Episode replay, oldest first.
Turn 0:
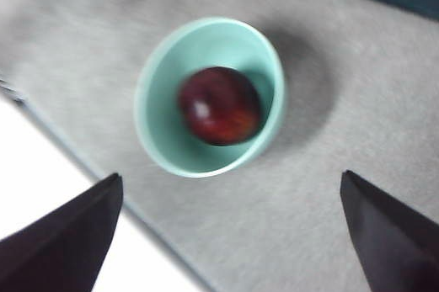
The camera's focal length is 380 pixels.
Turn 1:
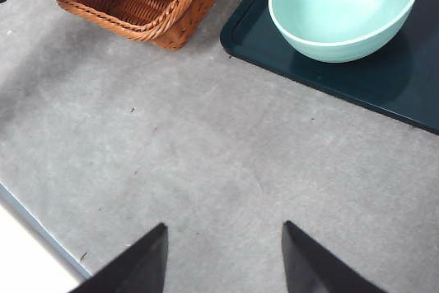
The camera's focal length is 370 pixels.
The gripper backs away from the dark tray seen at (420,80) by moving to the left.
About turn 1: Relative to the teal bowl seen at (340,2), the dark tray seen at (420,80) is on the right in the image.
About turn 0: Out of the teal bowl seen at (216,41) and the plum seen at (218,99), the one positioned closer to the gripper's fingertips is the plum.
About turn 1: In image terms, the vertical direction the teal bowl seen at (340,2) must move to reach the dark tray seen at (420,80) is down.
